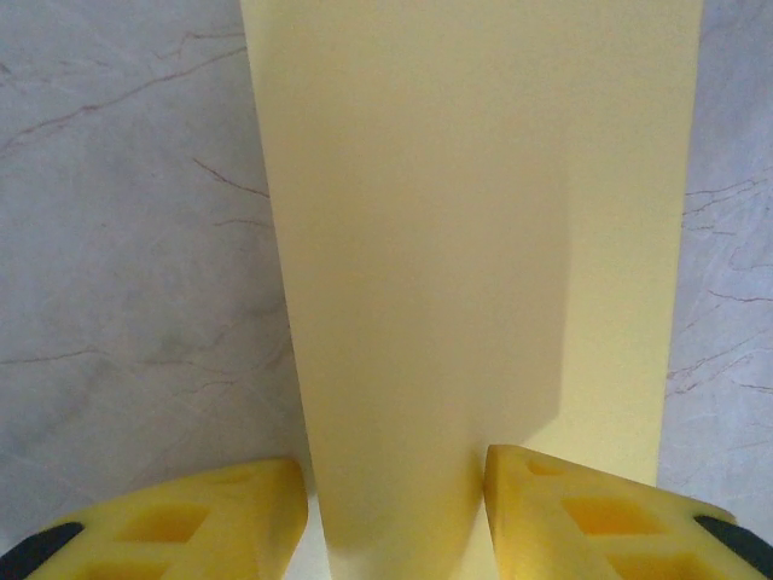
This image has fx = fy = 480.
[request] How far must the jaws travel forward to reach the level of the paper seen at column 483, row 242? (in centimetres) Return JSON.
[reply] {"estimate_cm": 1.6}
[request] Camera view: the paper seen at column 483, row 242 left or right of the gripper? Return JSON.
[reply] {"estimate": "right"}
